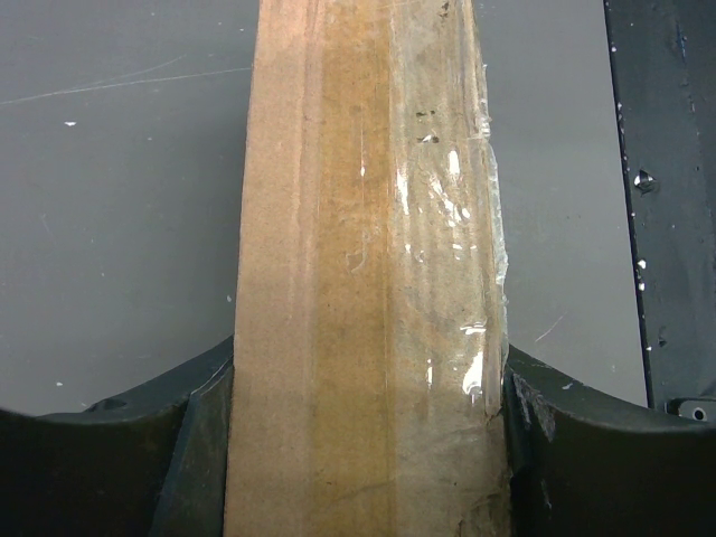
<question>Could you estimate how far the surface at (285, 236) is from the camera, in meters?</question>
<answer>0.103 m.</answer>
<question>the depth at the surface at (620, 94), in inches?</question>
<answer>13.9 in.</answer>
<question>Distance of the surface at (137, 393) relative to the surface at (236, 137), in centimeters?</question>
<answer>25.3 cm.</answer>
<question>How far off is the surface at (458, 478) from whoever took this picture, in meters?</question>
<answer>0.088 m.</answer>
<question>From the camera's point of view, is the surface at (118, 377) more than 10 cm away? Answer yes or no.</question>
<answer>Yes.</answer>
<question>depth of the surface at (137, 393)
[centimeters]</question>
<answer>8.3 cm.</answer>
